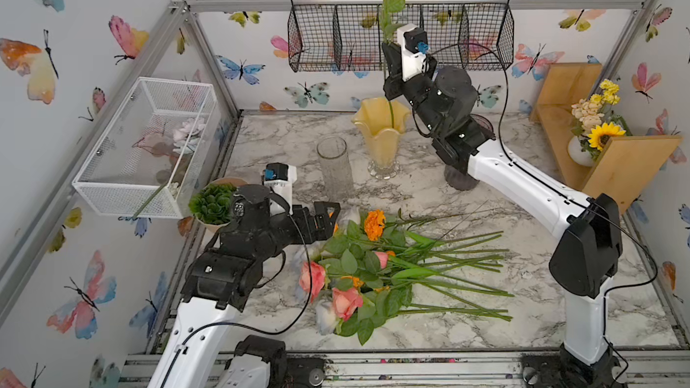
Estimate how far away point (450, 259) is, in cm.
91.5
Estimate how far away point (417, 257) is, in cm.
87.1
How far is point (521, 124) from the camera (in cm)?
120.6
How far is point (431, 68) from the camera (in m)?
0.690
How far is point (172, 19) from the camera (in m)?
0.896
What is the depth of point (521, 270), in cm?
90.1
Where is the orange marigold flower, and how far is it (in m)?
(375, 221), 0.880 m
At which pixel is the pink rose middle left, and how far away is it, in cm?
(314, 276), 76.8 cm
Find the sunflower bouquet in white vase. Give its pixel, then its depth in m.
(593, 129), 0.836 m
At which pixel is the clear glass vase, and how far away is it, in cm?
(332, 150), 95.5 cm
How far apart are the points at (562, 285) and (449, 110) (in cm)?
31.1
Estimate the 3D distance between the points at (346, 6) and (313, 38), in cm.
13.7
